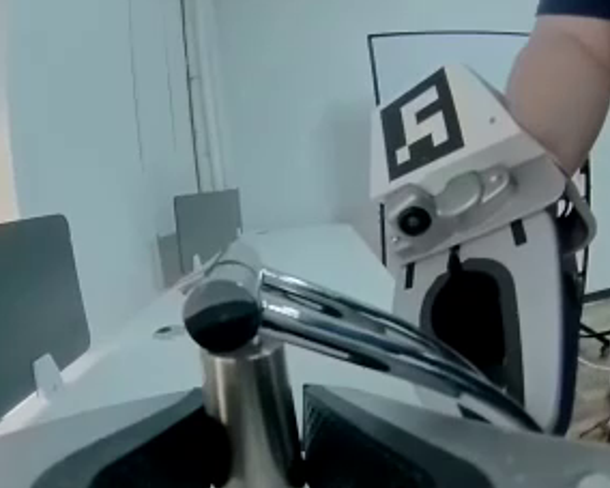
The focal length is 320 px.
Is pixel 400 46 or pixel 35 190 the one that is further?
pixel 400 46

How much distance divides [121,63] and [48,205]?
551 millimetres

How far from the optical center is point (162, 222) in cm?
104.6

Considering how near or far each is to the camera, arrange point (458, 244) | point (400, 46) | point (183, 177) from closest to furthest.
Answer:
point (458, 244), point (183, 177), point (400, 46)

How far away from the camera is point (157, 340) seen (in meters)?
0.579

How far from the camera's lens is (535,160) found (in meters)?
0.148

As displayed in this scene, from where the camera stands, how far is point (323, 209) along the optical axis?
1.873m

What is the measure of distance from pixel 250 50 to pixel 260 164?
26.41 inches

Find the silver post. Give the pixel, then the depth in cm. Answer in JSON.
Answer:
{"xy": [241, 377], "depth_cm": 8.6}

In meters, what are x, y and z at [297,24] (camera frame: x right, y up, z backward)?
(-0.020, 1.275, -1.664)

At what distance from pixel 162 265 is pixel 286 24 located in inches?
60.96

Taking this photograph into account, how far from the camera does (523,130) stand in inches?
5.54

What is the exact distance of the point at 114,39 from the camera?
74.5cm

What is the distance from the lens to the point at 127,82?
827mm

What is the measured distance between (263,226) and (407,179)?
66.16 inches

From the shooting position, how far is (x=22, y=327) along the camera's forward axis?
0.346m

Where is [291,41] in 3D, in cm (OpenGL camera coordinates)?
(-6.0, 116.5, -167.8)

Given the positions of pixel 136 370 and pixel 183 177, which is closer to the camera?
pixel 136 370
